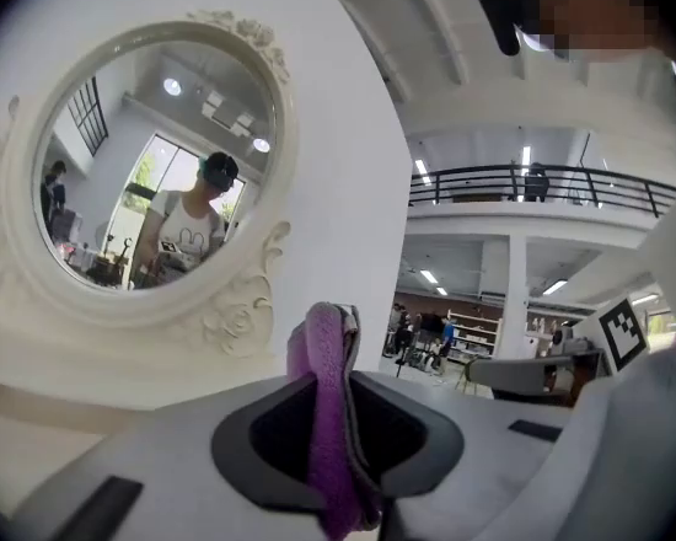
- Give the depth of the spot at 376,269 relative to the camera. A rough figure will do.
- Approximately 80 centimeters.
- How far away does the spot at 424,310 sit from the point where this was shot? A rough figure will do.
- Approximately 482 centimeters.
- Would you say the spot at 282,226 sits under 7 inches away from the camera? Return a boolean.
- False
